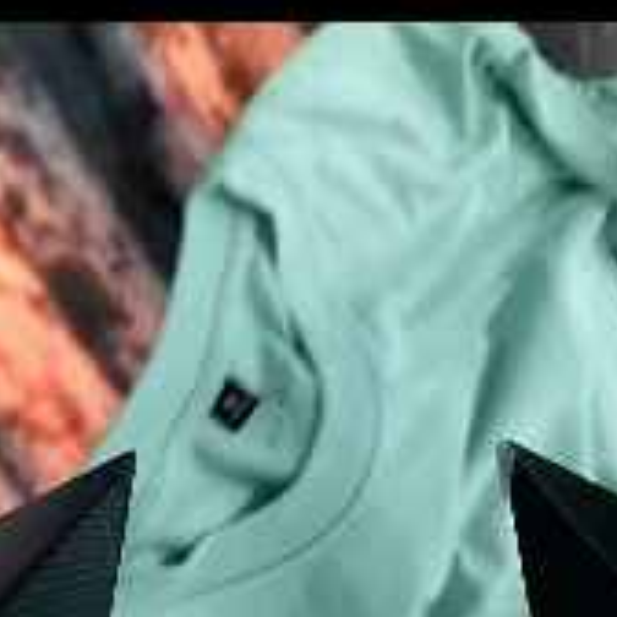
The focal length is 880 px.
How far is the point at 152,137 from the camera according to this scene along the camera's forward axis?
0.289m

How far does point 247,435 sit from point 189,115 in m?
0.112

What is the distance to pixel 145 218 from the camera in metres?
0.290

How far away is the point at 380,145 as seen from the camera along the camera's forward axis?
359mm

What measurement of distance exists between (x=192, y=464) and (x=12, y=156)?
0.115m

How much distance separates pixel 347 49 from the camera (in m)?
0.343

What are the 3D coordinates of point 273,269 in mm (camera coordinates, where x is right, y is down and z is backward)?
(-12, -14, -314)

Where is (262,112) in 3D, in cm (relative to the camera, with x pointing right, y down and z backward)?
(-1.6, -6.9, -31.4)

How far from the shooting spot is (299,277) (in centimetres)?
32.3

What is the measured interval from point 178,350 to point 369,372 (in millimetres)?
86

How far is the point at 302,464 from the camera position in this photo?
0.324 m

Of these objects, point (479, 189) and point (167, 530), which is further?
point (479, 189)

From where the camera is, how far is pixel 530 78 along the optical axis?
1.371 feet

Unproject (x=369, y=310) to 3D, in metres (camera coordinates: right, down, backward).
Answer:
(0.024, 0.001, -0.350)

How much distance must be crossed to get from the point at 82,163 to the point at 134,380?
71 mm

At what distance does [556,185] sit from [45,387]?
0.293m

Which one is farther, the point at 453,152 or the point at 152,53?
the point at 453,152

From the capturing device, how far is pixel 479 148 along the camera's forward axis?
0.406 m

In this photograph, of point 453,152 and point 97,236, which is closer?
point 97,236

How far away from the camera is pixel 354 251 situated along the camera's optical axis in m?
0.349

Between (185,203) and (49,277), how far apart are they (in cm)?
5.6
